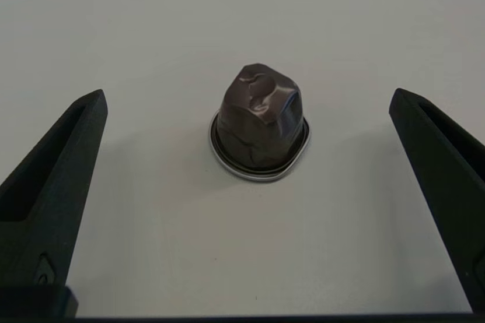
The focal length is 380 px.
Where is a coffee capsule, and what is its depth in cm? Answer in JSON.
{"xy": [261, 127], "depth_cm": 11.9}
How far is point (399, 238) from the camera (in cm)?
12.0
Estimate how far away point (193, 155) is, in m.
0.142
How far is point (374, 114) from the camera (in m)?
0.148
